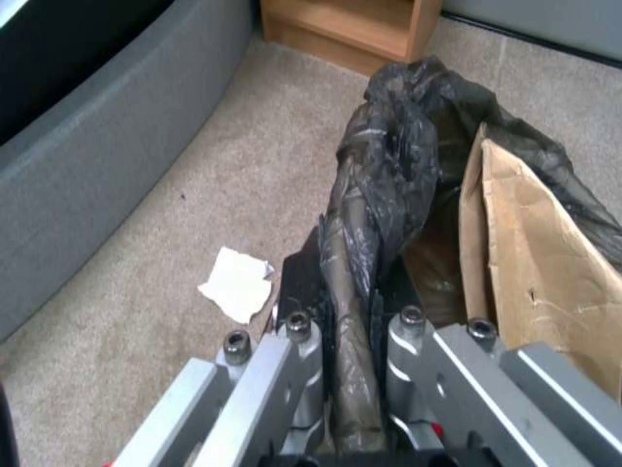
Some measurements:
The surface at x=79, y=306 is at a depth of 21.2in.
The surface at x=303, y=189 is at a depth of 24.9in.
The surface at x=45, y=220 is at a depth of 19.2in.
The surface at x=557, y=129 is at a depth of 26.6in.
